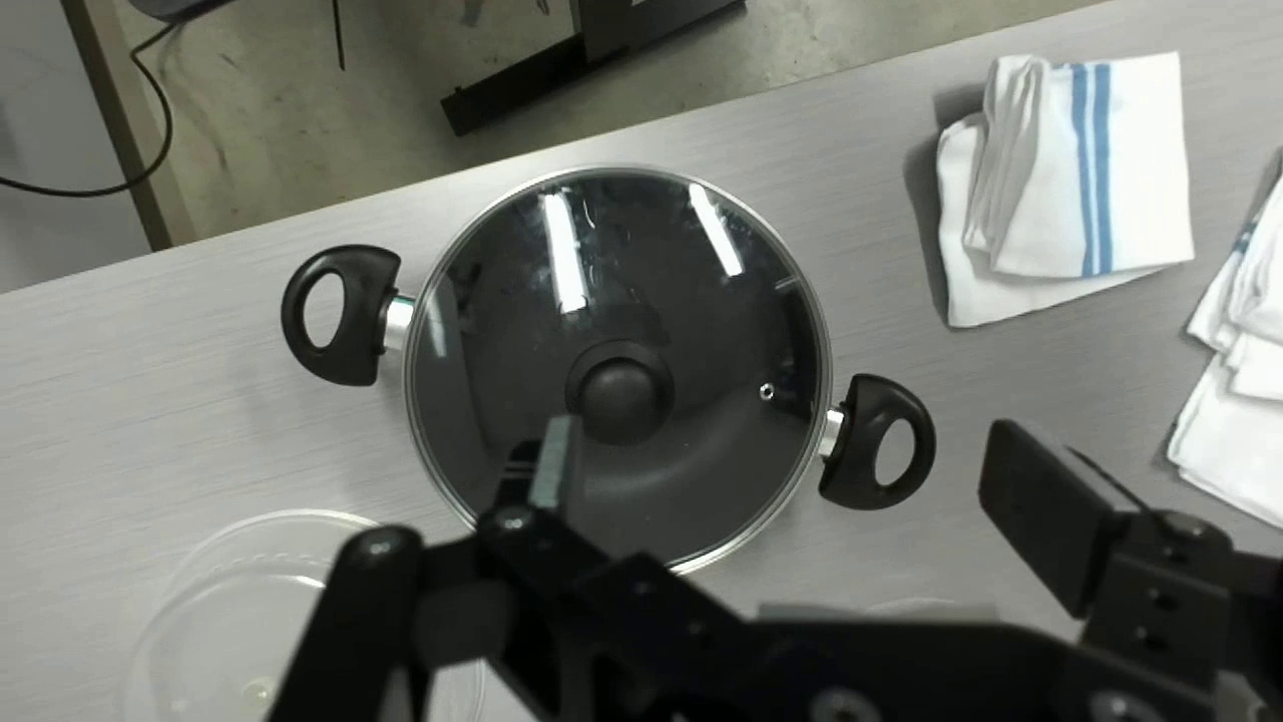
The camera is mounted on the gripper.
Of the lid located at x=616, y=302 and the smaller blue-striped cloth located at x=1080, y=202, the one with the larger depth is the smaller blue-striped cloth.
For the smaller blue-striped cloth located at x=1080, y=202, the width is 150 mm.
